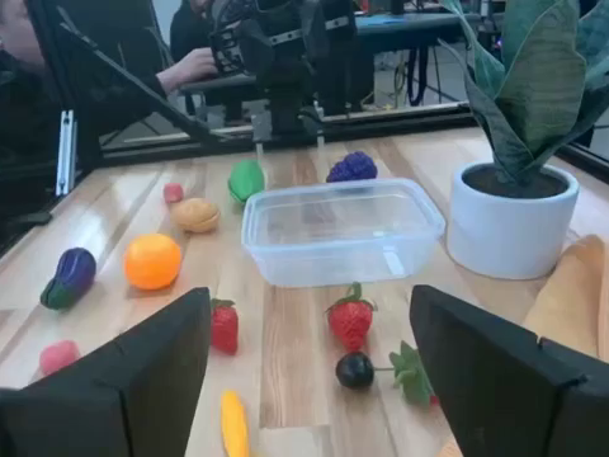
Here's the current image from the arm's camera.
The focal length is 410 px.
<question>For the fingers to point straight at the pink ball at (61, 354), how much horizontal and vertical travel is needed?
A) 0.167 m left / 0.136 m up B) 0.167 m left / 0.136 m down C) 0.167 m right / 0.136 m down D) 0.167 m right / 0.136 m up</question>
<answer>B</answer>
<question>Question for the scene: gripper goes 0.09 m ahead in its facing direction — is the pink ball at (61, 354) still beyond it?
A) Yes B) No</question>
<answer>A</answer>
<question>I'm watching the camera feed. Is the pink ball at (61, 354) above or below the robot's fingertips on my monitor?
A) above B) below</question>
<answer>B</answer>
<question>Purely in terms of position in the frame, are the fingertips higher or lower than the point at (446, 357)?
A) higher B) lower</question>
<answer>A</answer>
